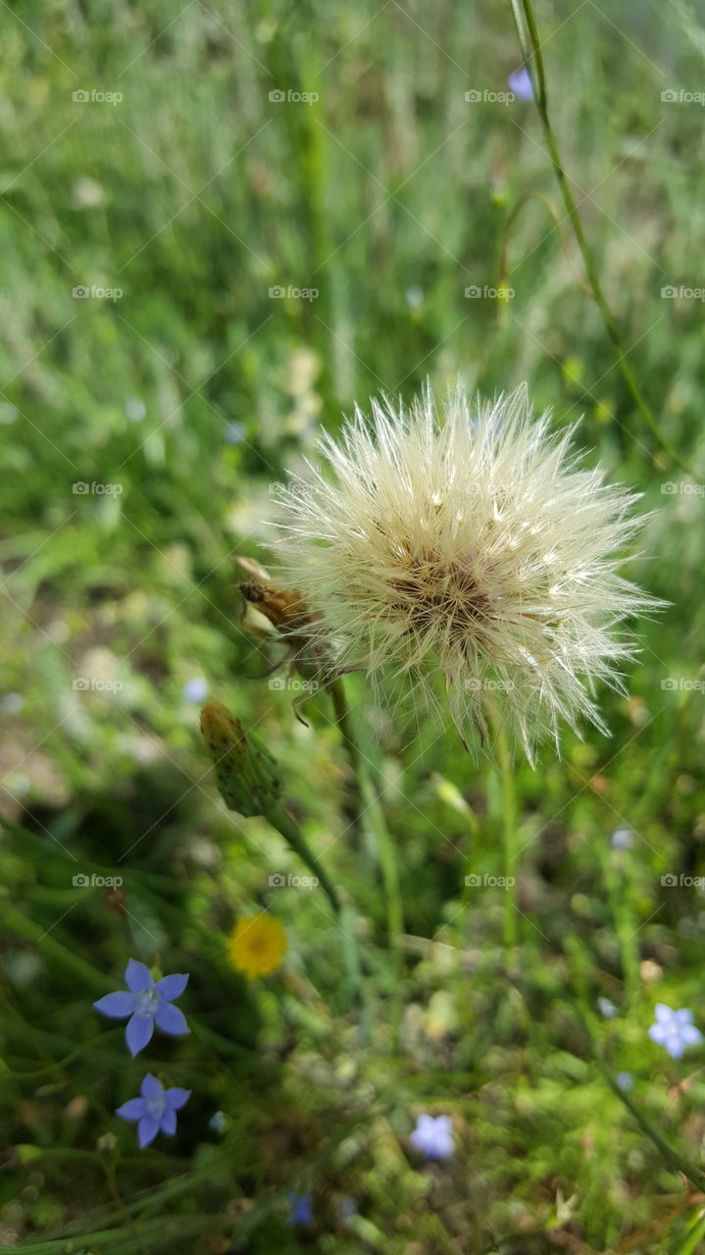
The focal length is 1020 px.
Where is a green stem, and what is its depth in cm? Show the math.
Location: (301, 850)
Edge pixels: (271, 805), (340, 910)
Apparent span = sqrt((340 - 271)^2 + (910 - 805)^2) = 126 px
Real span: about 1.5 cm
Distance from the camera = focal length * real span / apparent span = 1020 * 1.5 / 126 = 12.1 cm
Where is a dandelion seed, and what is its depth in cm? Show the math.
Location: (463, 561)
Edge pixels: (320, 444), (621, 681)
Apparent span = sqrt((621 - 320)^2 + (681 - 444)^2) = 383 px
Real span: about 4.1 cm
Distance from the camera = focal length * real span / apparent span = 1020 * 4.1 / 383 = 10.9 cm
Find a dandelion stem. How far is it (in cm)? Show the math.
Location: (507, 829)
Edge pixels: (489, 704), (510, 955)
Apparent span = sqrt((510 - 489)^2 + (955 - 704)^2) = 252 px
Real span: about 3.2 cm
Distance from the camera = focal length * real span / apparent span = 1020 * 3.2 / 252 = 13.0 cm
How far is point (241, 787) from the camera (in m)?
0.12
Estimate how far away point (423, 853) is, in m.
0.18
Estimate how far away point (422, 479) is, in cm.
10.8
